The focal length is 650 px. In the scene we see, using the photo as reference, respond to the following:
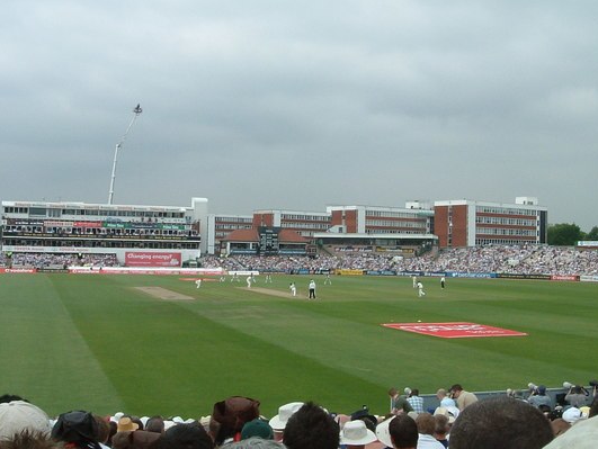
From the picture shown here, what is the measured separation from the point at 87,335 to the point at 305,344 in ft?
26.7

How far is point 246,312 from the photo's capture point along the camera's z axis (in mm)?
33440

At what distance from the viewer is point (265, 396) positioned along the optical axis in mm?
15261

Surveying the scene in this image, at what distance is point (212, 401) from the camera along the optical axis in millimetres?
14773

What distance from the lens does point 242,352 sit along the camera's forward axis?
2118cm

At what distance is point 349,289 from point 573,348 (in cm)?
2956

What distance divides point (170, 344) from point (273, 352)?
12.4ft

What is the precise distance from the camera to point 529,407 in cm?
272

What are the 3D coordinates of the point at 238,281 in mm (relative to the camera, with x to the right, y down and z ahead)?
(-5796, 5489, 62272)

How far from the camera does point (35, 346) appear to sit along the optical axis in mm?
21799

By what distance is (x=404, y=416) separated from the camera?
17.2 ft

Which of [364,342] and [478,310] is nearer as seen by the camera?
[364,342]

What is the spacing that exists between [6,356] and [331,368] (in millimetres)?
9847

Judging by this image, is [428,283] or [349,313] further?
[428,283]

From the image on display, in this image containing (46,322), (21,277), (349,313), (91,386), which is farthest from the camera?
(21,277)

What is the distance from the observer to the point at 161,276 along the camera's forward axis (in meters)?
73.3

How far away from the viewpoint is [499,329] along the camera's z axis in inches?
1111

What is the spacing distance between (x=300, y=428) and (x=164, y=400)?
11.5m

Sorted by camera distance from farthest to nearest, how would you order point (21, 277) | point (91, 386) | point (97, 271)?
point (97, 271) → point (21, 277) → point (91, 386)

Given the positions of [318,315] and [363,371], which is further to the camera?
[318,315]

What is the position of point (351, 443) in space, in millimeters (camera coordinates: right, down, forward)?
(500, 2073, 6133)

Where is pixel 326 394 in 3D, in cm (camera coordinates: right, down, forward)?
(65, 407, 1558)

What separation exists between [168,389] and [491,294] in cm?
3800
